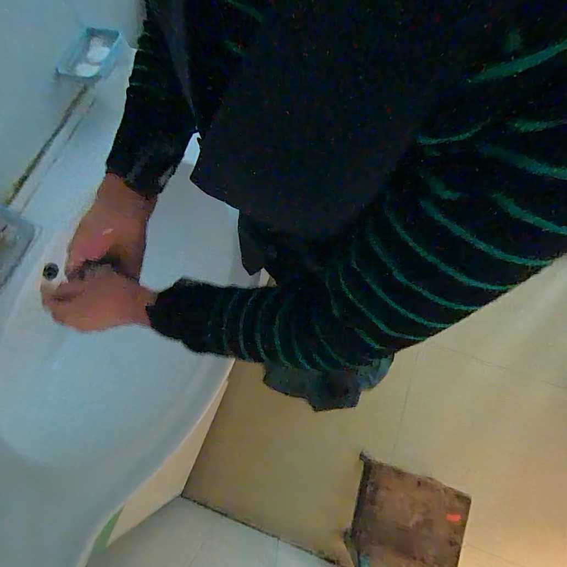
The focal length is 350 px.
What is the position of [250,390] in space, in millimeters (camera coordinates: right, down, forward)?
(-132, 426, 1411)

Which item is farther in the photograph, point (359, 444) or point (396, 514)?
point (359, 444)

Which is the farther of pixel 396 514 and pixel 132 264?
pixel 396 514

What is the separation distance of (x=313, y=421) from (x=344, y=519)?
0.34 meters

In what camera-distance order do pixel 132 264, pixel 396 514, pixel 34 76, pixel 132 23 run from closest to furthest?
pixel 132 264
pixel 34 76
pixel 132 23
pixel 396 514

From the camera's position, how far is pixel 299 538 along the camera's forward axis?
3.798 ft

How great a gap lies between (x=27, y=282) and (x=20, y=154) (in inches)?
9.42

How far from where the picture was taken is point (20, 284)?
0.63 metres

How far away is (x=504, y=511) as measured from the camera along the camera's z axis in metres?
1.25

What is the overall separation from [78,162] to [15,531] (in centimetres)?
65.4

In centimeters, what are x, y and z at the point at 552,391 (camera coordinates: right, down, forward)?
(104.2, 41.7, 136.9)

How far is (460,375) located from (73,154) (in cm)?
143.5

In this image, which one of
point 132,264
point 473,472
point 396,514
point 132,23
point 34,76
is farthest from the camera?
point 473,472

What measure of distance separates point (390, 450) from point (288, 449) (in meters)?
0.38

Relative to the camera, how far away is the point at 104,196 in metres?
0.43

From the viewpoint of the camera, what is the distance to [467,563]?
118.1 centimetres

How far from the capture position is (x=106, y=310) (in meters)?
0.44

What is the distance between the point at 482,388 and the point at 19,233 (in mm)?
1520

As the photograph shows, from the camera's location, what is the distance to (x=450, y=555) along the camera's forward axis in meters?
1.01

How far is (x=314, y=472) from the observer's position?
1317 mm

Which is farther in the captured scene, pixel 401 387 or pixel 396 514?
pixel 401 387

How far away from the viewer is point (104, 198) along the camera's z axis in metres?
0.43

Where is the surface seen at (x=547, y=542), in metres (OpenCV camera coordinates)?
(0.916, 0.897, 1.228)
